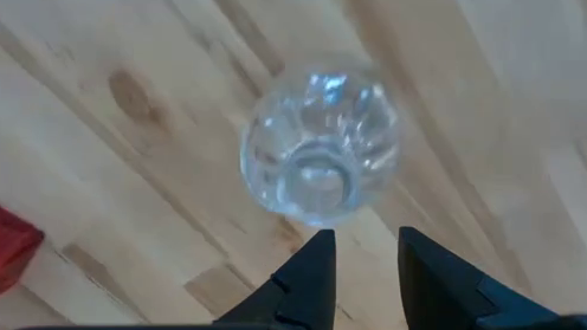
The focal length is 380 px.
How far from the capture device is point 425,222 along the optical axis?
0.695 feet

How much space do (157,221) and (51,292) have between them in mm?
102

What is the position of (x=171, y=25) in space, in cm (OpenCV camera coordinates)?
(-5.7, -6.5, 18.9)

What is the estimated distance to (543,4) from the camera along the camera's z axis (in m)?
0.162

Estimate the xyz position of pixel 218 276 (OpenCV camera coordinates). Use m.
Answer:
(-0.046, 0.070, 0.245)

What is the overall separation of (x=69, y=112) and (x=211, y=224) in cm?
9.4

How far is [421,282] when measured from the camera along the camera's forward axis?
8.0cm

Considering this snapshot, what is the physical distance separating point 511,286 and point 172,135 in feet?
0.713

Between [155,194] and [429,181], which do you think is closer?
[429,181]

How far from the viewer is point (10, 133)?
0.223 metres

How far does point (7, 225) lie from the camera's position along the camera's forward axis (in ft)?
0.781

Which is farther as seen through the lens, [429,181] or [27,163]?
[27,163]

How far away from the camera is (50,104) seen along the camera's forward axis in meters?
0.213

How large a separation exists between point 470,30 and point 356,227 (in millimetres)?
118

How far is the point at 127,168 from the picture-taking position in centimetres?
22.2

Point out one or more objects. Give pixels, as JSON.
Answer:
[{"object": "clear vase", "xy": [320, 147]}]

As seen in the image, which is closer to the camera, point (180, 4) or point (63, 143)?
point (180, 4)

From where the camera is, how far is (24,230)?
24.2 cm
